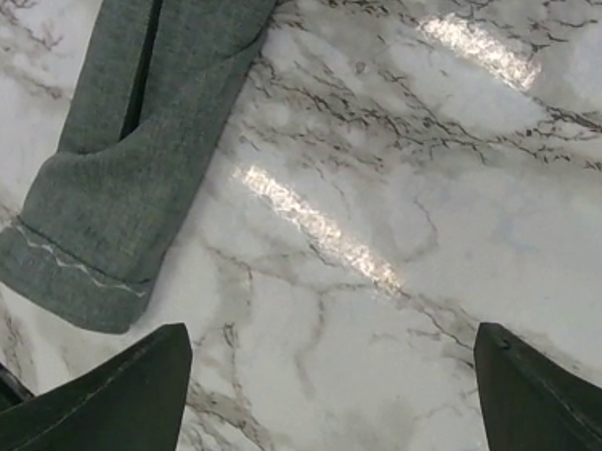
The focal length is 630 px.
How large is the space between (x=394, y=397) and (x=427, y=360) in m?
0.026

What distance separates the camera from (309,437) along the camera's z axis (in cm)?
32.0

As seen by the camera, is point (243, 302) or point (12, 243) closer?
point (243, 302)

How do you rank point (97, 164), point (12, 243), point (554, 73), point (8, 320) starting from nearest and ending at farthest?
point (554, 73)
point (97, 164)
point (12, 243)
point (8, 320)

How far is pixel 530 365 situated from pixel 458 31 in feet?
0.654

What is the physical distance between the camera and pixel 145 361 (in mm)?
119

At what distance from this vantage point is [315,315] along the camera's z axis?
1.027ft

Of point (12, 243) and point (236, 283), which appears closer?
point (236, 283)

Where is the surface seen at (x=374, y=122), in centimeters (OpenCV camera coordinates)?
(3.4, -4.7, 29.3)

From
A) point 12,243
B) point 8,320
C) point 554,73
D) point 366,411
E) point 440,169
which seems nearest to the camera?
point 554,73

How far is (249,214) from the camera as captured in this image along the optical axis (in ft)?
1.068

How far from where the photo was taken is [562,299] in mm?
261

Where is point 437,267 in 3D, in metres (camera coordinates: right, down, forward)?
(0.062, 0.019, 0.284)

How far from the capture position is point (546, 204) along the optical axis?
26.1 centimetres

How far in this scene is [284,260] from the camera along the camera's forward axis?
318 mm

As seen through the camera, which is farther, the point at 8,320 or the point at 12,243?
the point at 8,320

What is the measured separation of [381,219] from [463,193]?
40mm

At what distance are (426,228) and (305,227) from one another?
0.199 ft

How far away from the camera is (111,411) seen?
10.0cm

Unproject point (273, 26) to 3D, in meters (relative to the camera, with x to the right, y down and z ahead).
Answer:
(-0.013, -0.096, 0.312)

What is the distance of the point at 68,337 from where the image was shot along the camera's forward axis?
1.271 ft

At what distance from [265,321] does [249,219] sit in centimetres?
5.3

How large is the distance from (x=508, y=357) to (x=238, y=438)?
25.4cm
